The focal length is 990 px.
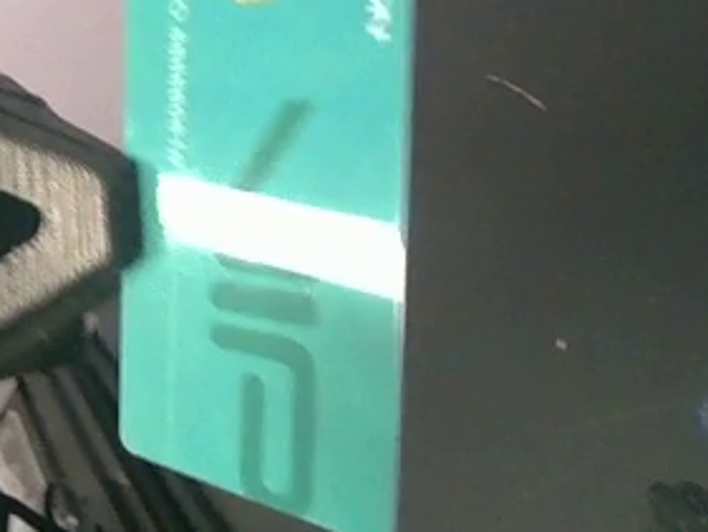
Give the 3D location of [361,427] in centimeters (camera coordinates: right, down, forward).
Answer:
(0.1, 2.0, 12.4)

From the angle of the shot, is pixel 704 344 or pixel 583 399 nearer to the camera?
pixel 704 344

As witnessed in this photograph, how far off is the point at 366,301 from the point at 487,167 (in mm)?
284

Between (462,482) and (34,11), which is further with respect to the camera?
(34,11)

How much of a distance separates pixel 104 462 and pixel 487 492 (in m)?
0.296

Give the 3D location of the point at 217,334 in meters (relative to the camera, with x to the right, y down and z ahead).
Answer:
(-0.019, 0.010, 0.139)

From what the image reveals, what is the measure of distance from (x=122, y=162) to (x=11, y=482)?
58.3 centimetres

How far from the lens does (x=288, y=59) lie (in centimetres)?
12.7

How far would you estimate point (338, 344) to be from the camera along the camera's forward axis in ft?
0.412

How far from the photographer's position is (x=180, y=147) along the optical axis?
14.2cm

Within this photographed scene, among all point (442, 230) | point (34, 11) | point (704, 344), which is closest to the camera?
point (704, 344)

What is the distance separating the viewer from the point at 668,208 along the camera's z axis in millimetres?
321

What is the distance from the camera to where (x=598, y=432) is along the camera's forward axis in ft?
1.023

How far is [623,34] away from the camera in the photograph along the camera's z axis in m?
0.364

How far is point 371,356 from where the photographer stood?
0.122m

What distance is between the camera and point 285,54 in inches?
4.99

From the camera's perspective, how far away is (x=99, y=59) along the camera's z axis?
2.294 feet

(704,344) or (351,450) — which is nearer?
(351,450)

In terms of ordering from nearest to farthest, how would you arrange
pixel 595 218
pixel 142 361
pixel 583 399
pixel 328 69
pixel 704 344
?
pixel 328 69, pixel 142 361, pixel 704 344, pixel 583 399, pixel 595 218

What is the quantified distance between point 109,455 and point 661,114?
0.363 meters

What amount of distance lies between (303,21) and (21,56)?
0.606 metres

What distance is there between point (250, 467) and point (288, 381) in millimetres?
14

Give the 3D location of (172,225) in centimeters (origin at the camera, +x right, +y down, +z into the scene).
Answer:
(-2.7, -0.6, 14.4)
